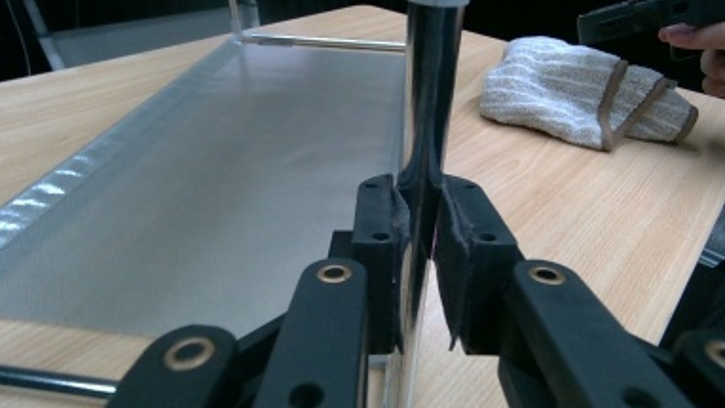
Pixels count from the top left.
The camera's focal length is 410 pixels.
[request] What does the towel at (564, 90) measure lengthwise? Roughly is fine.
[reply] 178 millimeters
